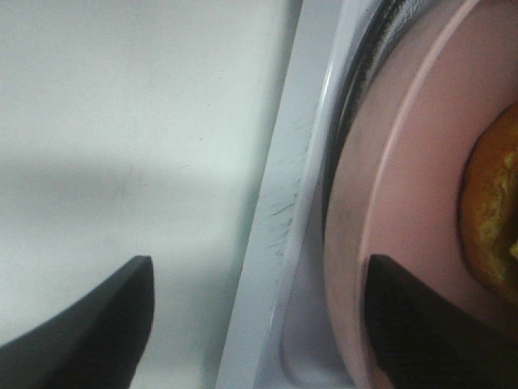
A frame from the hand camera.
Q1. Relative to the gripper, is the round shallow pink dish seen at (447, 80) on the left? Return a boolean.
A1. false

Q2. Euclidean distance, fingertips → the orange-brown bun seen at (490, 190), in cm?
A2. 11.3

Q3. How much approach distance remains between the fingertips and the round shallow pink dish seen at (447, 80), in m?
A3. 0.071

